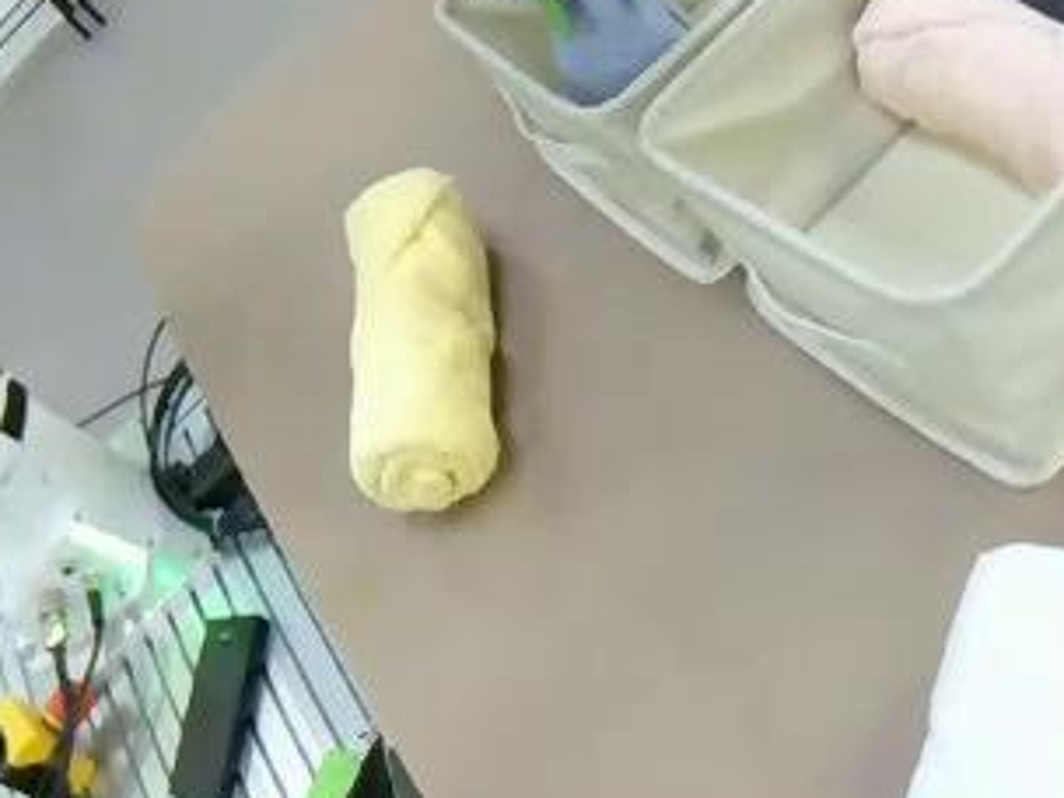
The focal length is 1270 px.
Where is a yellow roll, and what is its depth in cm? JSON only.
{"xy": [421, 428], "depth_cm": 66.4}
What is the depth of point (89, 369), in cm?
271.6
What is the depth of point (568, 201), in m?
0.812
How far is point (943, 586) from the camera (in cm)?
57.3
